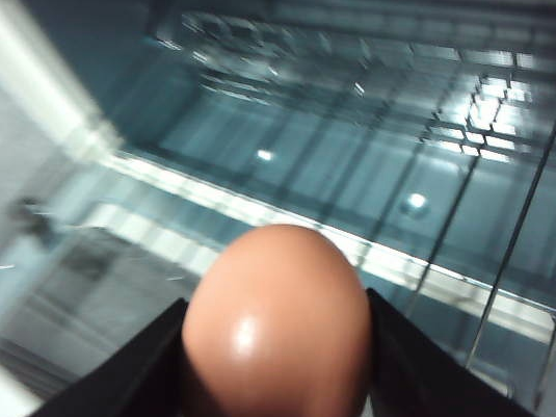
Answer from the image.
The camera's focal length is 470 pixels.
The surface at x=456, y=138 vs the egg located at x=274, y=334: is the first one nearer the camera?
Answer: No
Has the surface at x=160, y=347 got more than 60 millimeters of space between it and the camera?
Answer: Yes
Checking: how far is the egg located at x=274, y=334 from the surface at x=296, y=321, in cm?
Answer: roughly 0.5 centimeters
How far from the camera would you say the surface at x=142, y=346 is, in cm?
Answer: Maybe 9.3 centimeters.
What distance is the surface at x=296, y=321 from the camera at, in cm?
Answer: Its depth is about 8.7 centimeters.
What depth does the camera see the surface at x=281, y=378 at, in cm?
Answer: I'd estimate 8.4 centimeters.
